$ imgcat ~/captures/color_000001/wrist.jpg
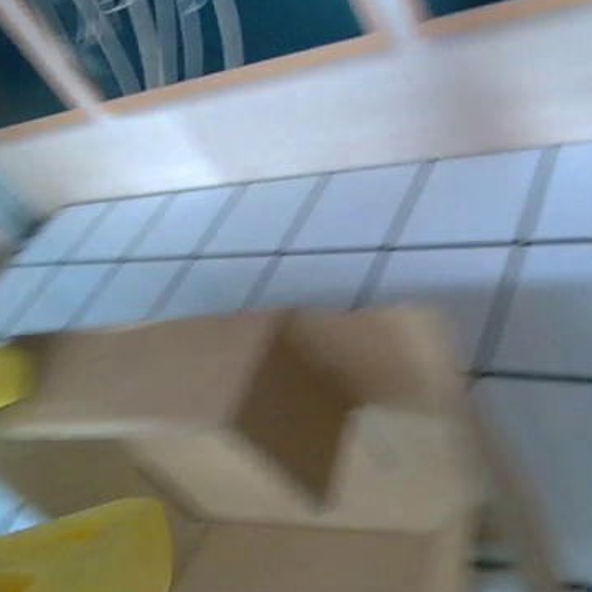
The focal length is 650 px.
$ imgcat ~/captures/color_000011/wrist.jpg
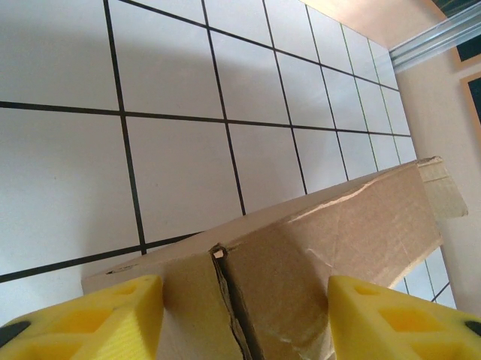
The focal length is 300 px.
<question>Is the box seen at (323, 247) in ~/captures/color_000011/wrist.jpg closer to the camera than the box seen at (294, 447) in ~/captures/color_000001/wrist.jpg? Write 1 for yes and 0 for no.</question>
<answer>1</answer>
